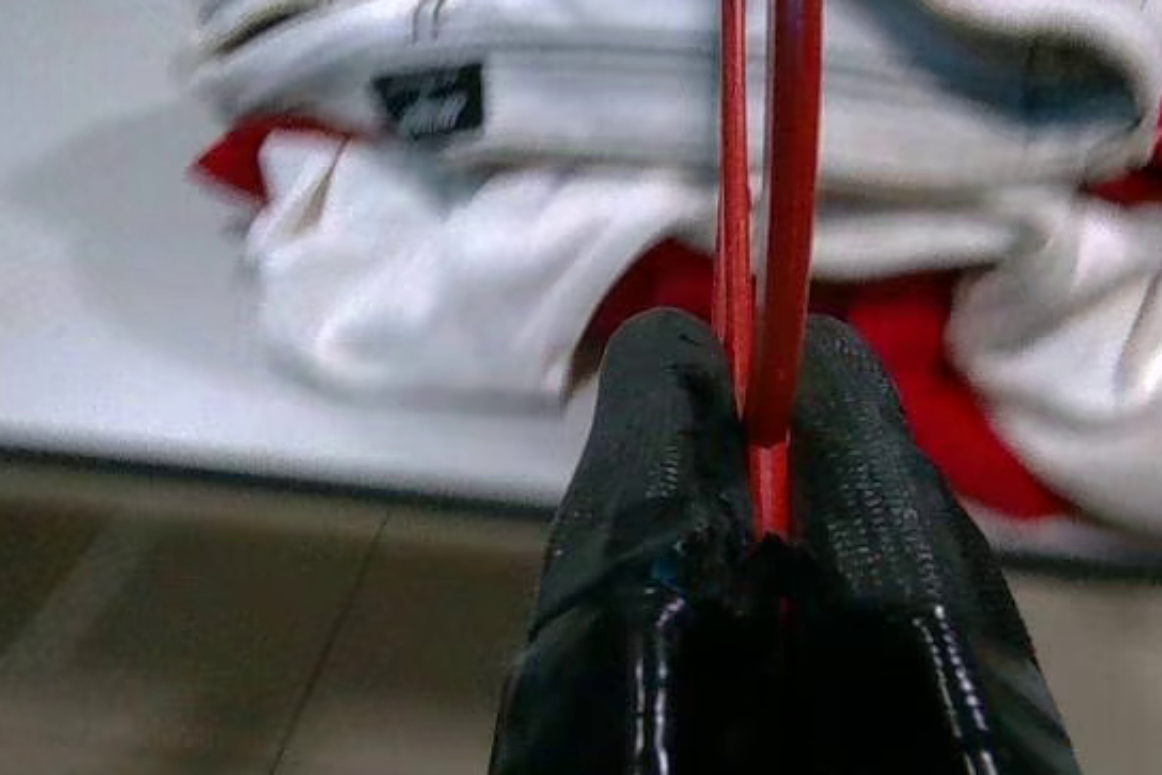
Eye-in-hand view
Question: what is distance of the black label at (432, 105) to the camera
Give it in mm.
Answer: 259 mm

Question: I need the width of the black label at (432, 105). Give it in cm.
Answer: 2.2 cm

